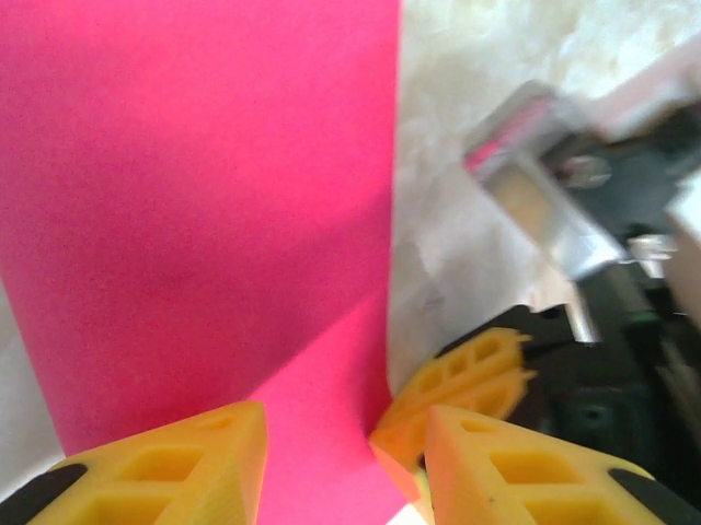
Please report the distance between the lens and the point at 225,273. Give it in centimeters.
About 11.5 centimeters.
how far away is the point at 629,32 from the point at 24,69
Give it in centimeters.
30.0 centimeters
what is distance of the point at 669,150 to the camera
Give it in centimeters.
Close to 9.1 centimeters.
camera to the point at 629,32 distance pls
Give it in centimeters.
It's about 24.9 centimeters away.
Does the point at 24,69 fall at a range of less than 12 centimeters from the camera? Reply YES or NO.
YES
Distance, the point at 250,202 to the point at 225,273? Give it in centimeters.
Straight line: 2.0 centimeters.
